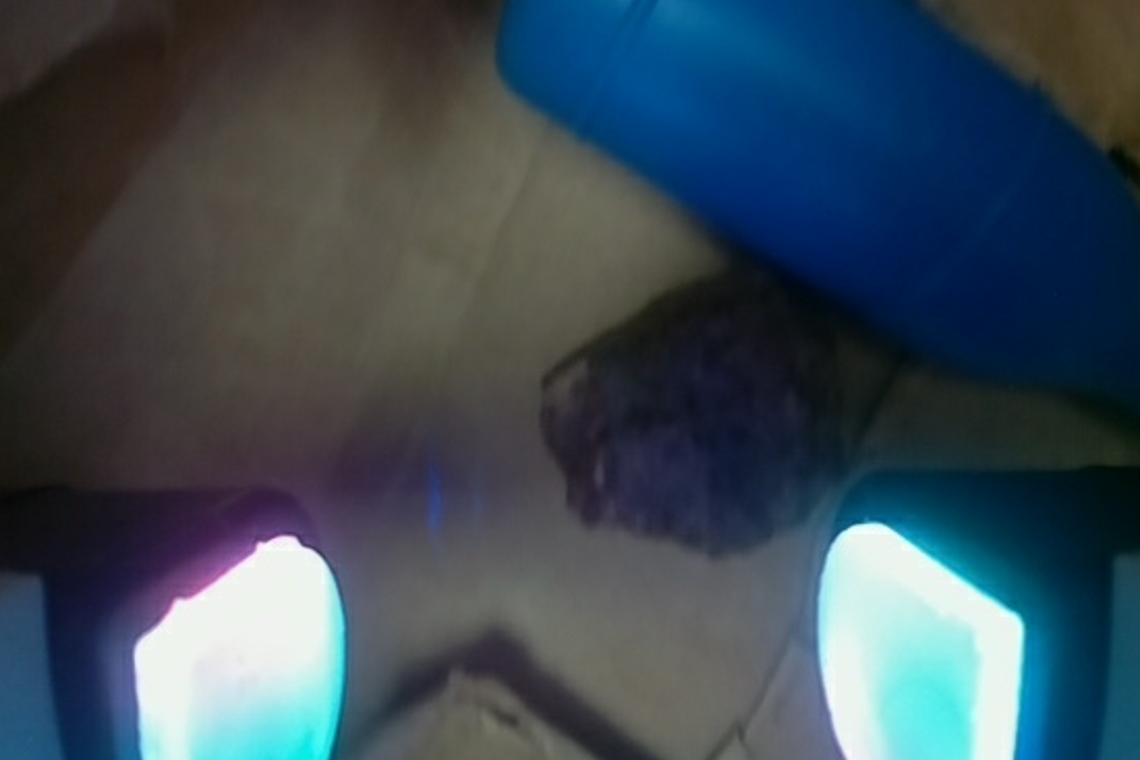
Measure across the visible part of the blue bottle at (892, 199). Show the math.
True span ~ 3.3 cm
Edge pixels: (832, 292), (985, 58)
Span in pixels = sqrt((985 - 832)**2 + (292 - 58)**2) = 280 px
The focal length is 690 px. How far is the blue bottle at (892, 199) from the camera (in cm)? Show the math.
Depth = focal length * true span / span in pixels = 690 * 3.3 / 280 = 8.1 cm
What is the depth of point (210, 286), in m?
0.103
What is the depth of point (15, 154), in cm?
10.5
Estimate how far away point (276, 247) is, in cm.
10.3
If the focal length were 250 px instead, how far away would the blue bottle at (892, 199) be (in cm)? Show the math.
Depth = focal length * true span / span in pixels = 250 * 3.3 / 280 = 2.9 cm
